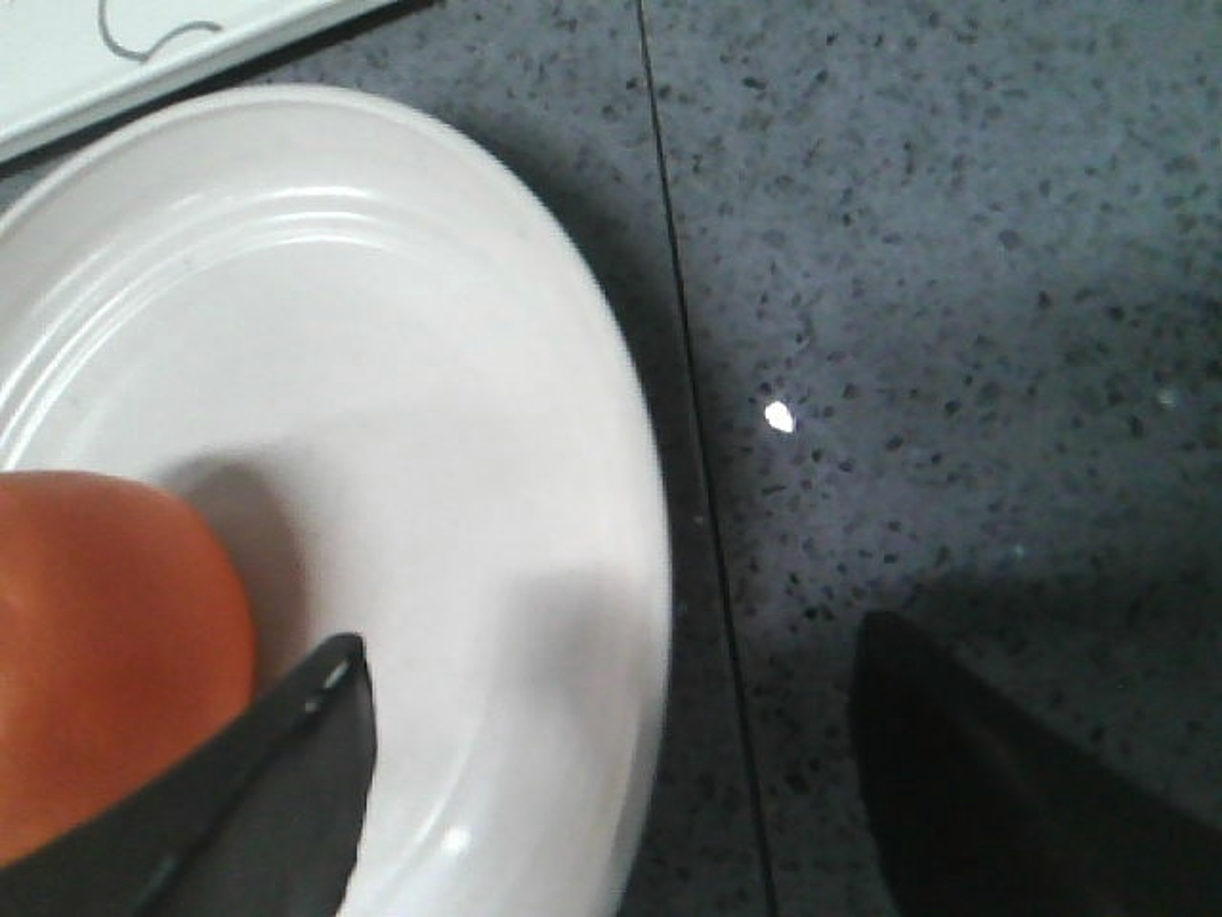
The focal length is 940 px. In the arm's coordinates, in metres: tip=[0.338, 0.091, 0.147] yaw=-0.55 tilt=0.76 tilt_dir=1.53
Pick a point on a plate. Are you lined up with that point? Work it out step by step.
Plate: pixel (291, 310)
Where the gripper would land if lowered vertically: (647, 695)
Error right in the picture ~ -0.085 m
Error up in the picture ~ 0.079 m
Picture right, in the arm's axes = (cos(yaw), sin(yaw)) = (cos(-0.55), sin(-0.55)) = (0.853, -0.523)
Picture up, in the arm's axes = (-sin(yaw), cos(yaw)) = (0.523, 0.853)
Move = error right * picture right + error up * picture up = -0.085 * (0.853, -0.523) + 0.079 * (0.523, 0.853) = (-0.031, 0.112) m
Goal = tip + move = (0.338, 0.091) + (-0.031, 0.112) = (0.307, 0.203) m
Distance to move = sqrt((-0.031)**2 + 0.112**2) = 0.116 m
Lined up (within 0.02 m)? 0.116 >= 0.02, so no
